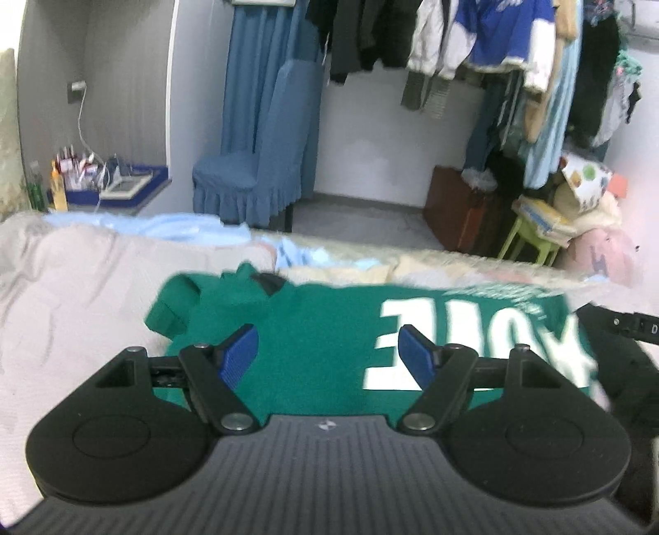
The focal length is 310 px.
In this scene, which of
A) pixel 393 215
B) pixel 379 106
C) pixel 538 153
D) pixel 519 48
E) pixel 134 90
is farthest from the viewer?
pixel 393 215

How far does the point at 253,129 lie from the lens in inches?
74.30

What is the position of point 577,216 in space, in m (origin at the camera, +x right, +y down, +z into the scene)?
(1.352, -0.228, 1.280)

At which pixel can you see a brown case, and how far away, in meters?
[461,205], 1.720 meters

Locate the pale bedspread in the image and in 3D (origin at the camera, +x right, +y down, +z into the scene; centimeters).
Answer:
[82, 288], at (-42.7, 5.2, 40.3)

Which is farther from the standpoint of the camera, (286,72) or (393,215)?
(393,215)

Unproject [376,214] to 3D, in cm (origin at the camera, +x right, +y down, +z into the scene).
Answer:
(31.9, -30.2, 210.5)

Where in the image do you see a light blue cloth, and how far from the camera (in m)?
(156, 228), 0.611 m

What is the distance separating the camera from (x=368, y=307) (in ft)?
1.05

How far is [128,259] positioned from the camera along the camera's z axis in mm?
484

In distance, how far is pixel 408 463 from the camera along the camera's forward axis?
49 mm

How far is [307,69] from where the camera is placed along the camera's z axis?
115.8 cm

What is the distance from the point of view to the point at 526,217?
1.39 meters

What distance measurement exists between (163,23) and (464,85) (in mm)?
1808

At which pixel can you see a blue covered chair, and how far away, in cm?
(251, 177), 140.7 cm

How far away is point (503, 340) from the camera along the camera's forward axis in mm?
281

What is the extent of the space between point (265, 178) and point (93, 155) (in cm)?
83.5

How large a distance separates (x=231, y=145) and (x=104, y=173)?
3.428 feet

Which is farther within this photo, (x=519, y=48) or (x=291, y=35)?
(x=291, y=35)

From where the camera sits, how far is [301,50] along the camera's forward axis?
5.155 ft

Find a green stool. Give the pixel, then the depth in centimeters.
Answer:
(531, 238), 138.5 centimeters

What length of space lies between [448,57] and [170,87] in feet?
4.00
